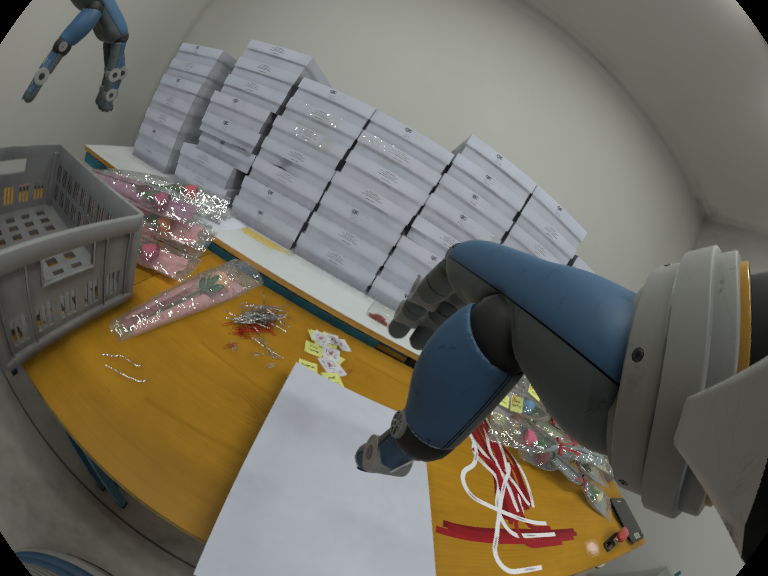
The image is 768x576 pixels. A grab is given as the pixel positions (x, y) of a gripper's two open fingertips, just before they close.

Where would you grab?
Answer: [[155, 311], [178, 331]]

